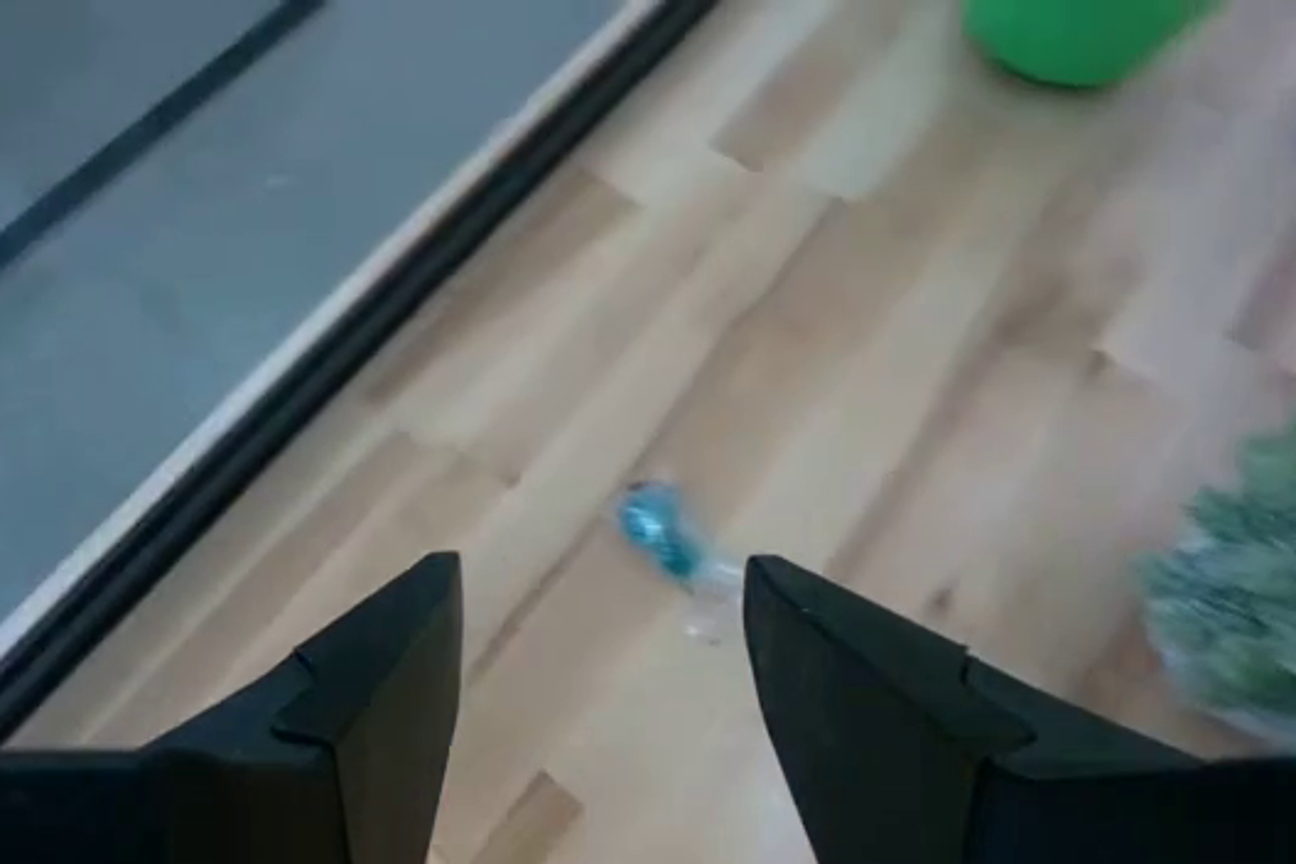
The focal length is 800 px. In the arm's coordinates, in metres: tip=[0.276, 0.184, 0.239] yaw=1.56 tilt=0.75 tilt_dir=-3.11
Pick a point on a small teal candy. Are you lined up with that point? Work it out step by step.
Small teal candy: pixel (663, 531)
Where the gripper would land, going straight down: (586, 720)
Error right in the picture ≈ 0.036 m
Error up in the picture ≈ 0.079 m
Picture right, in the arm's axes = (cos(yaw), sin(yaw)) = (cos(1.56), sin(1.56)) = (0.011, 1.000)
Picture up, in the arm's axes = (-sin(yaw), cos(yaw)) = (-1.000, 0.011)
Move = error right × picture right + error up × picture up = 0.036 × (0.011, 1.000) + 0.079 × (-1.000, 0.011) = (-0.079, 0.037) m
New position = tip + move = (0.276, 0.184) + (-0.079, 0.037) = (0.197, 0.221) m
Length of the move = √((-0.079)² + 0.037²) = 0.087 m
Lined up (within 0.02 m)? 0.087 ≥ 0.02, so no
